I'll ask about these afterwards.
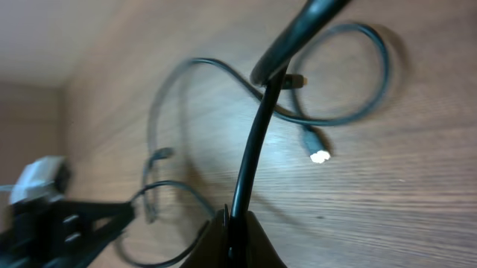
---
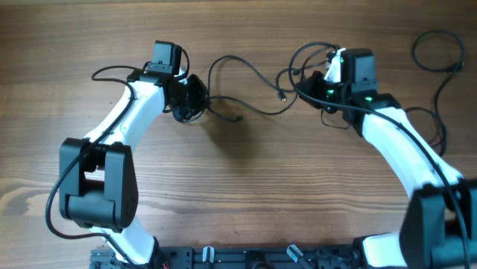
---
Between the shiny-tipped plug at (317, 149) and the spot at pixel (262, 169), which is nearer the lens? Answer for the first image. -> shiny-tipped plug at (317, 149)
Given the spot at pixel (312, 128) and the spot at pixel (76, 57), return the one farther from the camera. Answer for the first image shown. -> spot at pixel (76, 57)
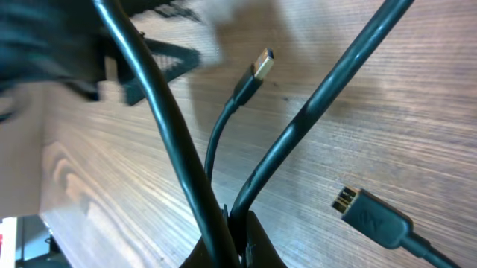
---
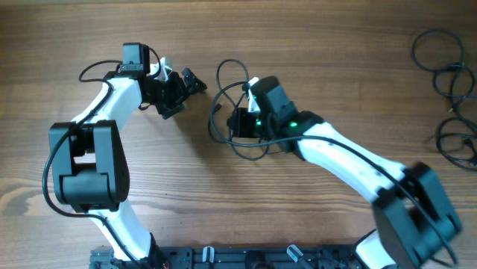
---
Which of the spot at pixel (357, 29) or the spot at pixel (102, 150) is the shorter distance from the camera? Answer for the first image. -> spot at pixel (357, 29)
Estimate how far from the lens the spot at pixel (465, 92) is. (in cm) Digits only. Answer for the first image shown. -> 14.5
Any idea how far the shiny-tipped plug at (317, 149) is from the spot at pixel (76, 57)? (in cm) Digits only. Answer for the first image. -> 70.4
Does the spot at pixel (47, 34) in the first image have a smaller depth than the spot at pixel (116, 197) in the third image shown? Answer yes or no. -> No
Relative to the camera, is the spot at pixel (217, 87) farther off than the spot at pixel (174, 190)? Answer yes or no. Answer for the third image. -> No
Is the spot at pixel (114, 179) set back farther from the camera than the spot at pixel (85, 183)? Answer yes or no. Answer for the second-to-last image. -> No
